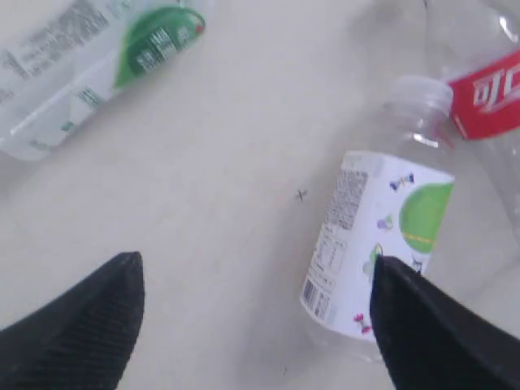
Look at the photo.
1. Could you work out how far sideways the hand needs to shift to line up with the fruit-printed bottle at (382, 236) (centimetres)? Round it. Answer in a sentence.
It's 7 cm to the right.
2. distance from camera to the fruit-printed bottle at (382, 236) (centimetres)? Round it. Answer in a sentence.
It's 23 cm away.
